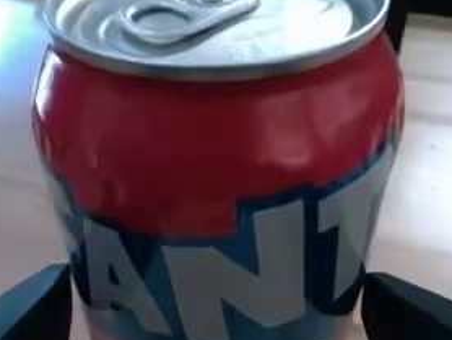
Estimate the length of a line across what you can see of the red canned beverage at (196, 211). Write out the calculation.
Physical size ≈ 5.3 cm
Endpoints: (55, 197), (371, 229)
Size in the image = √((371 - 55)² + (229 - 197)²) = 318 px
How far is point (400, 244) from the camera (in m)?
0.207
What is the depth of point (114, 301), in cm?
9.2
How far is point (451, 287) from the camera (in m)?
0.190
